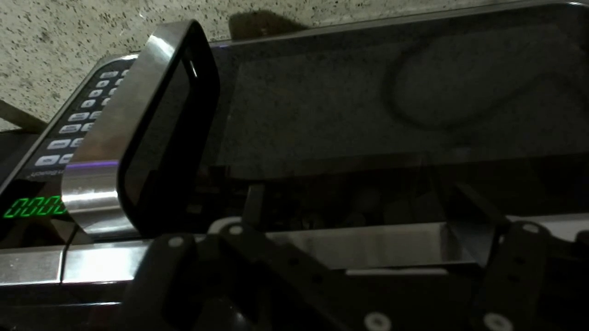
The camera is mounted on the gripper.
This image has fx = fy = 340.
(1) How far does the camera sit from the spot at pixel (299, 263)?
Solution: 9.1 cm
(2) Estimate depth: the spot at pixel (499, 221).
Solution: 12.6 cm
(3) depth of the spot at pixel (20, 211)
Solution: 21.9 cm
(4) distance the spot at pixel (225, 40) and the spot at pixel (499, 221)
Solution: 33.6 cm
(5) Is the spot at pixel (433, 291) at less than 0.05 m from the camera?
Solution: nope
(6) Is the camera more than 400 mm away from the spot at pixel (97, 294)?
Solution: nope
